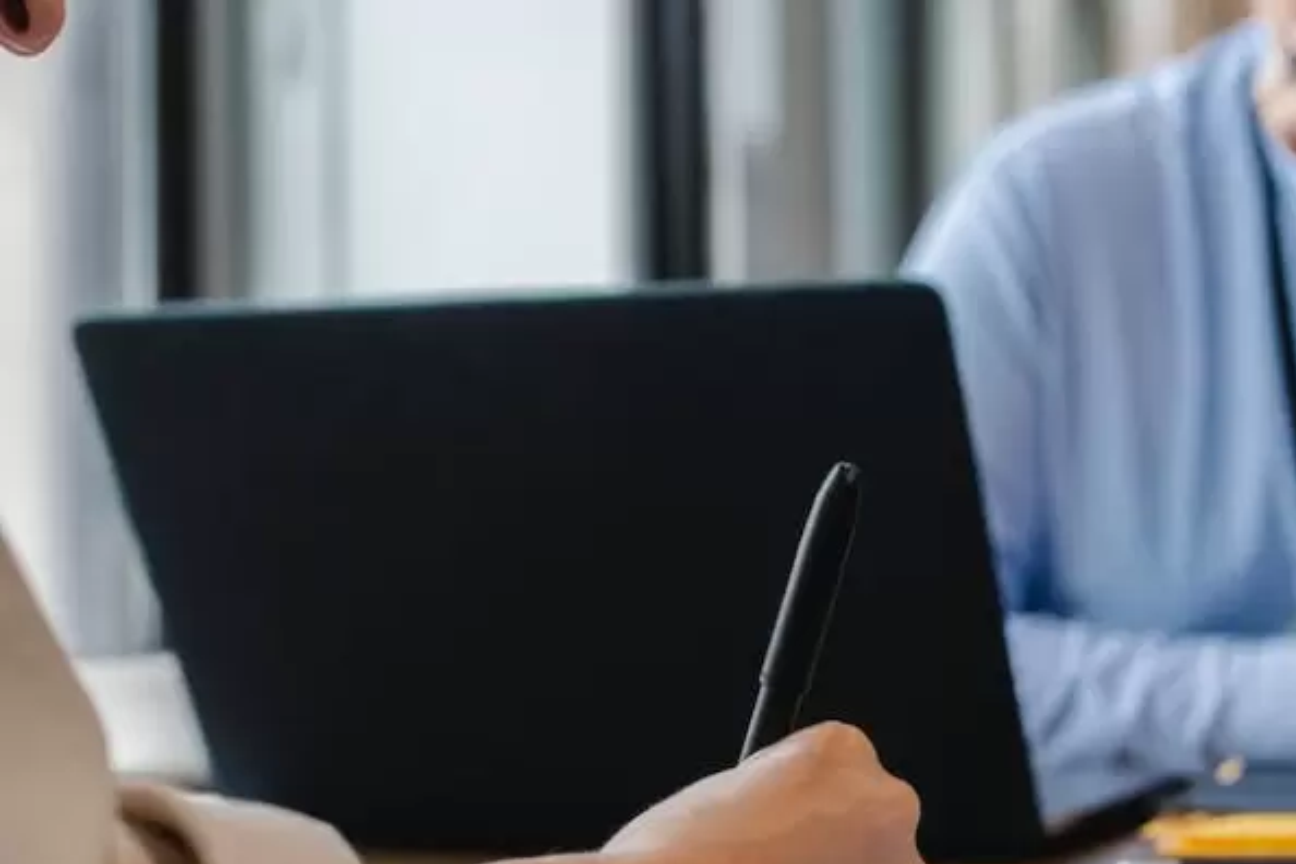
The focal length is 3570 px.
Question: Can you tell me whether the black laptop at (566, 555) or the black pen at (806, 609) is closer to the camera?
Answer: The black pen.

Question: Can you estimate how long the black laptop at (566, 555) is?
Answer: Roughly 0.40 m.

